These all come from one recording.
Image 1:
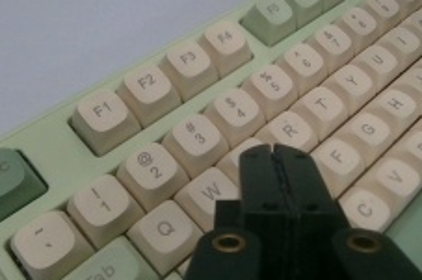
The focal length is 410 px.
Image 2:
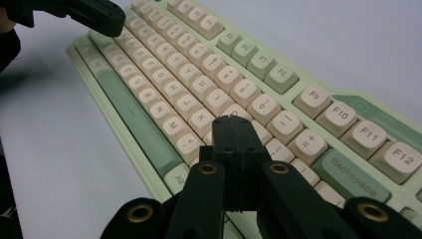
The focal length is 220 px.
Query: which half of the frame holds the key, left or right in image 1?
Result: left
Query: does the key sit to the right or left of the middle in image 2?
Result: right
